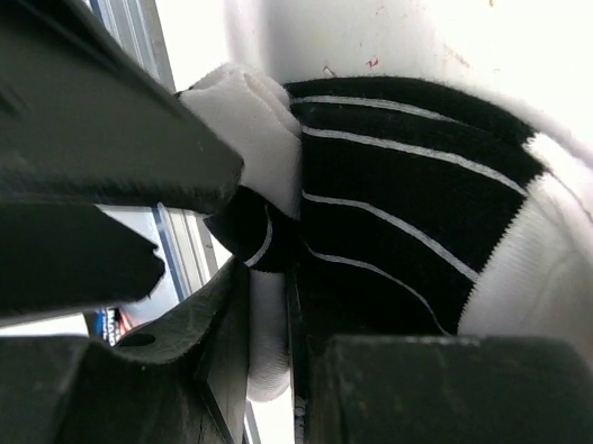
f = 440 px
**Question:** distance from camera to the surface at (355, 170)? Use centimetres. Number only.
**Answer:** 9.6

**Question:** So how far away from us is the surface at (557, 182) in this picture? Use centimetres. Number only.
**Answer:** 7.0

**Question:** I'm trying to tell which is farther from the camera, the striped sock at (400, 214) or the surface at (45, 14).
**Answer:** striped sock at (400, 214)

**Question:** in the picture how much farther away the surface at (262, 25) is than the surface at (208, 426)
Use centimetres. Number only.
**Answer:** 5.5

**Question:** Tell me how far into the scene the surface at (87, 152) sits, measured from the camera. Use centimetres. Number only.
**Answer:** 6.0

